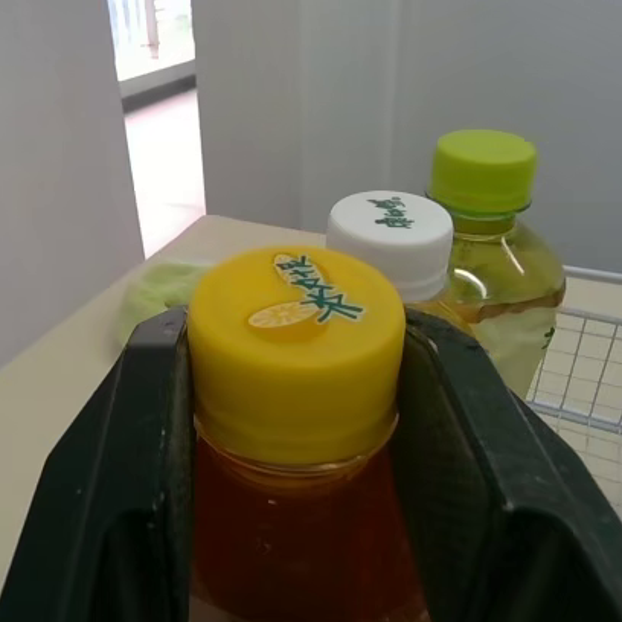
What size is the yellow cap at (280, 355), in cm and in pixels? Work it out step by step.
Real size ~ 2.7 cm
Edges: (191, 355), (400, 355)
Size in the image = 400 - 191 = 209 px
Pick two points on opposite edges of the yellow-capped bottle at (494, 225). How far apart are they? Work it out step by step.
Real size ~ 9.0 cm
Edges: (473, 129), (529, 387)
Size in the image = sqrt((529 - 473)**2 + (387 - 129)**2) = 264 px
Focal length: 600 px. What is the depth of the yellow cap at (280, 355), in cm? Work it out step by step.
Depth = focal length * real size / size in the image = 600 * 2.7 / 209 = 7.8 cm
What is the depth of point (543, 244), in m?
0.19
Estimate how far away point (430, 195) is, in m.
0.19
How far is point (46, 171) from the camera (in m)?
0.85
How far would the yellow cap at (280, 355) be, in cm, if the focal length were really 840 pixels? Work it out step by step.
Depth = focal length * real size / size in the image = 840 * 2.7 / 209 = 10.9 cm
